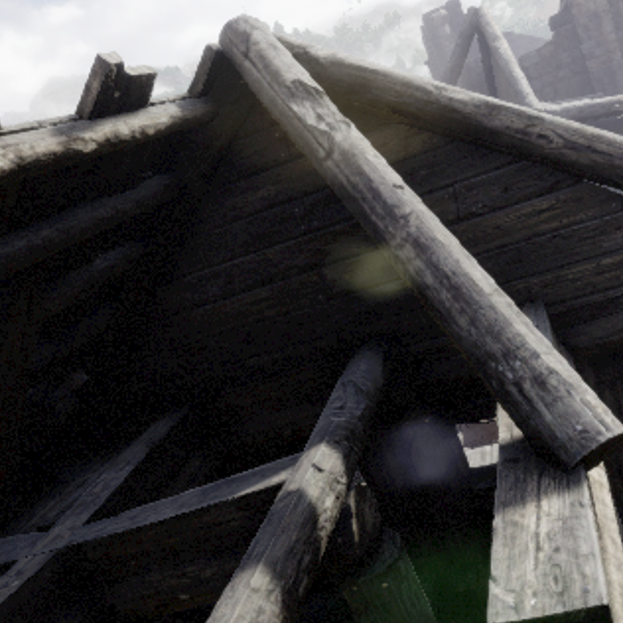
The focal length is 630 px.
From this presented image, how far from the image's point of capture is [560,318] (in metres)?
6.01

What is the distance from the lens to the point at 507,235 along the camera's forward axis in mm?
5882

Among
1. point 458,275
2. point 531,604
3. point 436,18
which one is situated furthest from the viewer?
point 436,18

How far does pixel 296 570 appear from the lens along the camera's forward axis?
3.51 meters

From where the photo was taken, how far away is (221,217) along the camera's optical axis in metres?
6.71

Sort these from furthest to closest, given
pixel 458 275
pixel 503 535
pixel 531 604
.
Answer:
pixel 458 275, pixel 503 535, pixel 531 604

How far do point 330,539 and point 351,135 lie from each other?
2.89 m

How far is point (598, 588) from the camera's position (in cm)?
234

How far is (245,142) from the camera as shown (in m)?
6.40

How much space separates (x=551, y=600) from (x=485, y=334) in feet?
5.08

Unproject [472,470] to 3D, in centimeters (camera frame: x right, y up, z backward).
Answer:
(201, -197, -750)

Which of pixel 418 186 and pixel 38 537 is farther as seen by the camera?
pixel 418 186

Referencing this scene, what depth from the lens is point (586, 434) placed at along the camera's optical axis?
3.07m

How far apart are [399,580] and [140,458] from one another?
2924 millimetres

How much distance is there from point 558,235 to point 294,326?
286 centimetres

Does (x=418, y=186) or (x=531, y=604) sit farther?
(x=418, y=186)

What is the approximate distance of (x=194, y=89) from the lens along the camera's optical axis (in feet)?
19.4

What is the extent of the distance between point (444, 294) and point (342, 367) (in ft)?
9.92

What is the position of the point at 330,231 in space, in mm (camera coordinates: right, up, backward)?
(224, 784, -6403)

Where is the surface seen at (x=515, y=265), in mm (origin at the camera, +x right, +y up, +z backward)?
(1997, 445, -5941)

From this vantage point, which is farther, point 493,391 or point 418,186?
point 418,186

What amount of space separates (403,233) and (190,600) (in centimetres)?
318

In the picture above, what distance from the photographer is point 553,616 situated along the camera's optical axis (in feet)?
7.68
